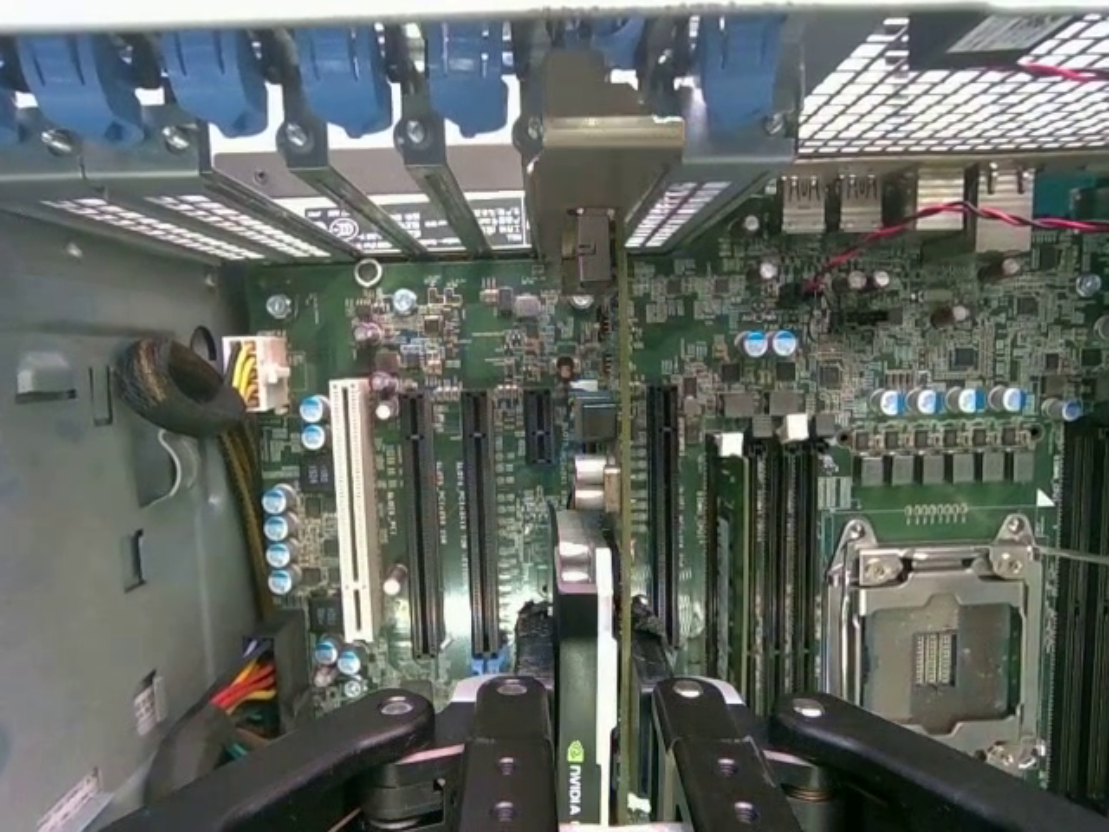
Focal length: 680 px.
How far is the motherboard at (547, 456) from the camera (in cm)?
23.3
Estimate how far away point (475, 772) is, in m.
0.081
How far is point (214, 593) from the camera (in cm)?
21.0
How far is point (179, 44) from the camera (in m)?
0.100
